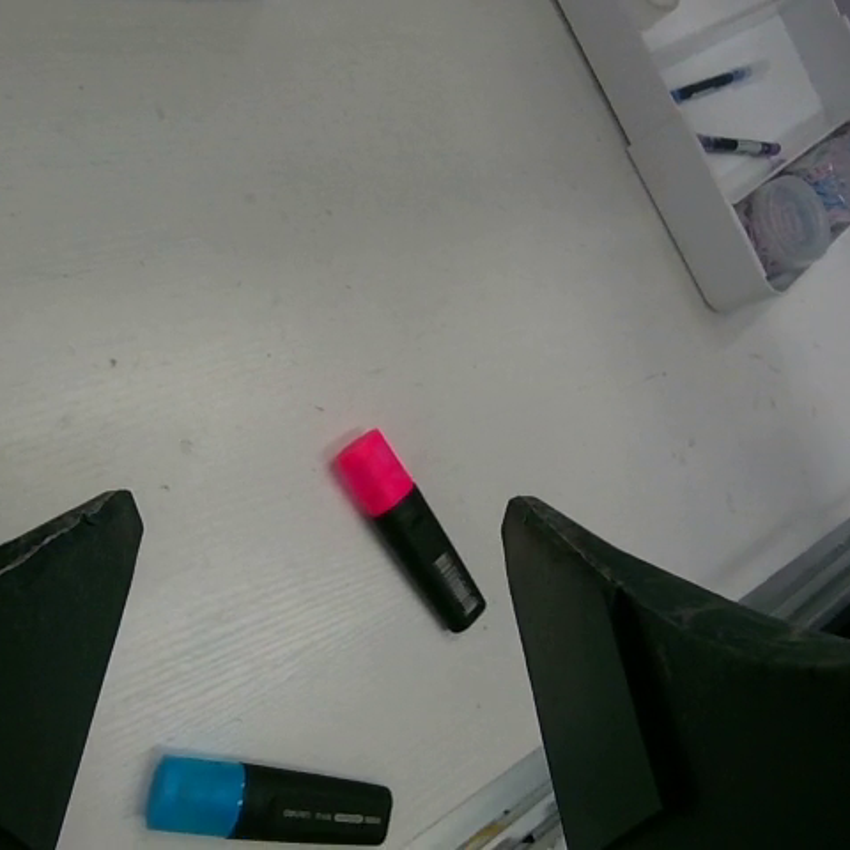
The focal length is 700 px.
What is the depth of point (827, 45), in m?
0.56
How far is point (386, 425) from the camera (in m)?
0.34
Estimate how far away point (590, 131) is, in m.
0.45
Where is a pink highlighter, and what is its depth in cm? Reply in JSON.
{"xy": [406, 528], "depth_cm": 31.9}
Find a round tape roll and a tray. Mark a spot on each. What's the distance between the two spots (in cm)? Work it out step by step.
Round tape roll: at (787, 216), depth: about 44.4 cm
Tray: at (675, 169), depth: about 44.1 cm
Gap in the image plane: about 8.0 cm
Depth gap = 44.4 - 44.1 = 0.3 cm
Total distance = sqrt(gap in the image plane^2 + depth gap^2) = sqrt(8.0^2 + 0.3^2) = 8.0 cm
